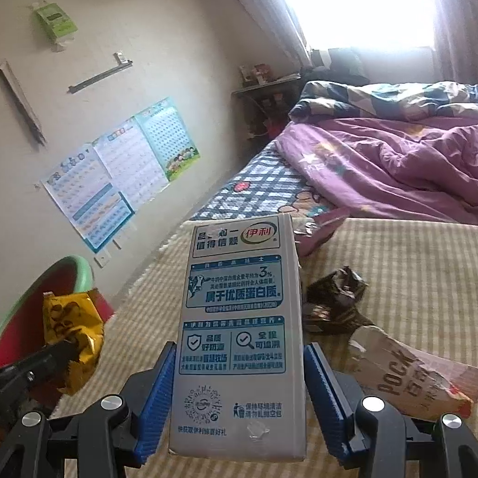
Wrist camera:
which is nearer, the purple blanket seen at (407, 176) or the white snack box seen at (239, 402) the white snack box
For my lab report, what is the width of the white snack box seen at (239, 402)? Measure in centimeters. 5.0 centimeters
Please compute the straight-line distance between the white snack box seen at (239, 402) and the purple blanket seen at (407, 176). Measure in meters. 0.950 meters
